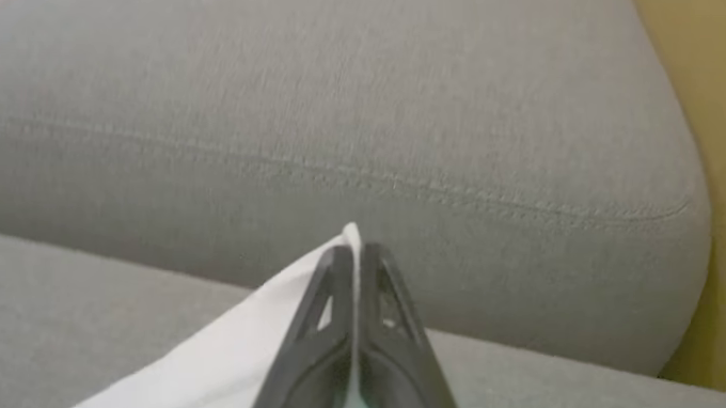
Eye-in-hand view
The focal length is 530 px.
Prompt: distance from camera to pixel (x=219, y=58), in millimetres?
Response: ~334 millimetres

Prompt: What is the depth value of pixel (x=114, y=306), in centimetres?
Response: ~19.0 centimetres

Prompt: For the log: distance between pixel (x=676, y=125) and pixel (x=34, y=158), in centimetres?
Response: ~41.3 centimetres

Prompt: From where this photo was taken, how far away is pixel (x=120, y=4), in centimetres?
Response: ~37.3 centimetres

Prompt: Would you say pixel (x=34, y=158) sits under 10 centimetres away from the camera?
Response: No

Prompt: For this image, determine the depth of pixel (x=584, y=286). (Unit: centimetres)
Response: ~30.3 centimetres

